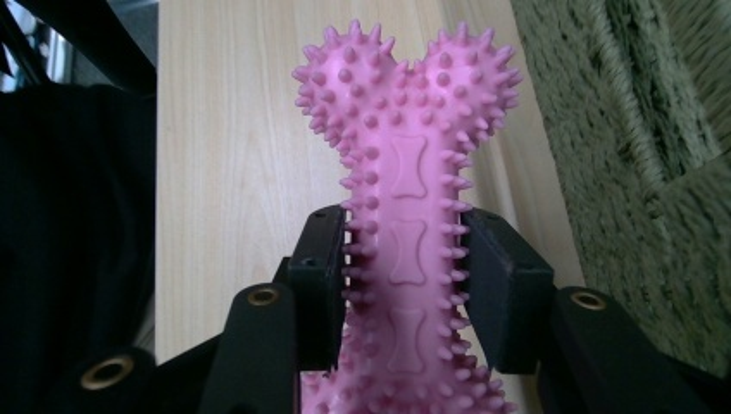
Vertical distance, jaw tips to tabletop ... 0.098 m
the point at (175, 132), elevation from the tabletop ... 0.000 m
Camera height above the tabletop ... 0.209 m
